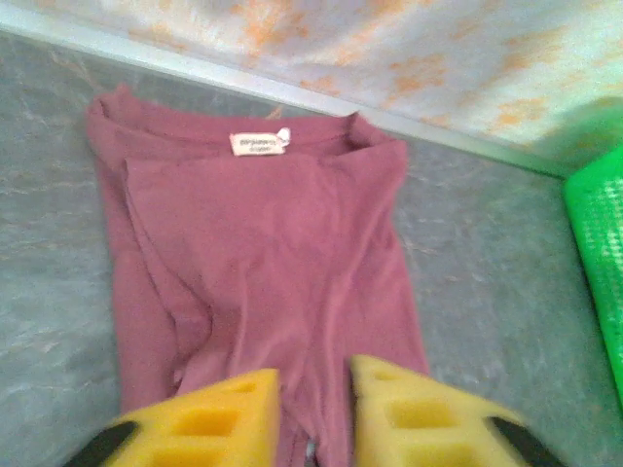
Question: Which lies at a shorter distance from the camera: the surface at (447, 264) or the surface at (370, 392)?
Answer: surface at (370, 392)

Question: closest to cam between the surface at (79, 108) and the surface at (255, 38)?
Answer: surface at (79, 108)

Question: Depth check: is the surface at (38, 423) in front of the surface at (399, 119) from the camera's point of view? Yes or no?
Answer: yes

